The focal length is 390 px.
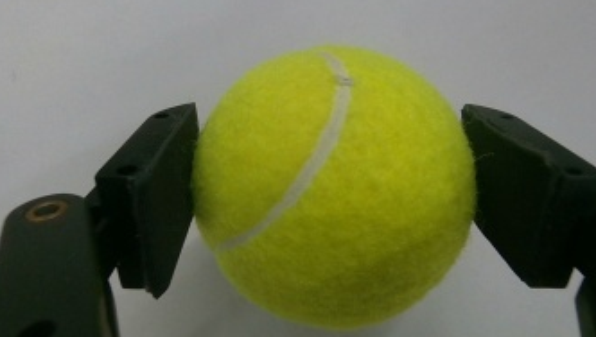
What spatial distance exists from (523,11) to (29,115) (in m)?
0.238

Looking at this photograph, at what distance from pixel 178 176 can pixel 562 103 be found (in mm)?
181

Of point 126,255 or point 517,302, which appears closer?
point 126,255

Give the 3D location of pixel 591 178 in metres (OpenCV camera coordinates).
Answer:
(0.054, 0.002, 0.071)

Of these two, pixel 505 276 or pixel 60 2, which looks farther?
pixel 60 2

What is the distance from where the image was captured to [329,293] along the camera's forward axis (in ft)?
0.227

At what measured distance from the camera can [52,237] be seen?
6.6cm

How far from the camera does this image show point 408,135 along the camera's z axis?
65 mm

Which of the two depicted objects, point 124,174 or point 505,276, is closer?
point 124,174

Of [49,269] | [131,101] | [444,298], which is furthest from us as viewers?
[131,101]

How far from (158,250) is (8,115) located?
0.396 feet

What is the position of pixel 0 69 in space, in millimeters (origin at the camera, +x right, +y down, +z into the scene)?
(-123, -41, 161)

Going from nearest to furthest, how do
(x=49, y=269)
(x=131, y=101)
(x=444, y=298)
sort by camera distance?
(x=49, y=269), (x=444, y=298), (x=131, y=101)

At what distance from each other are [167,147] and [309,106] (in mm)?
35

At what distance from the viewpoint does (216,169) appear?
71 millimetres

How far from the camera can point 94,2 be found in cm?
17.9

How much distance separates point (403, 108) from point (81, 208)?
6.2 cm

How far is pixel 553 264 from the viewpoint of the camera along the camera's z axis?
0.078 metres

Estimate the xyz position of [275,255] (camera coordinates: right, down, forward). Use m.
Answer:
(-0.004, 0.015, 0.067)

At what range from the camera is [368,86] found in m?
0.066

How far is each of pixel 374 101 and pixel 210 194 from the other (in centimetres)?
3.4

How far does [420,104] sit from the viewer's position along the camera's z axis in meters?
0.070

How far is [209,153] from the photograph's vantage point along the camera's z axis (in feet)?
0.244
